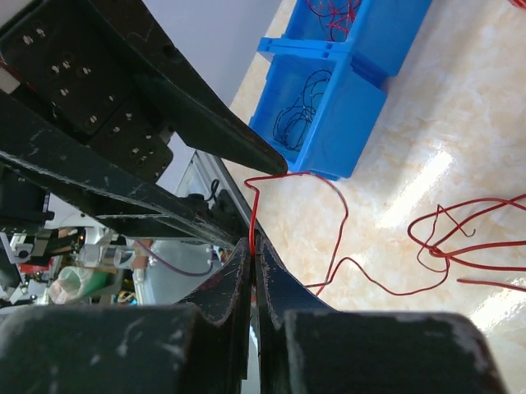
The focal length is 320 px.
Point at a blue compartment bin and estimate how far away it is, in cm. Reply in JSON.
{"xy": [348, 103], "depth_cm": 40.2}
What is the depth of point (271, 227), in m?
0.595
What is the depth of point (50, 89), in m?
0.136
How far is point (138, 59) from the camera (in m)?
0.146
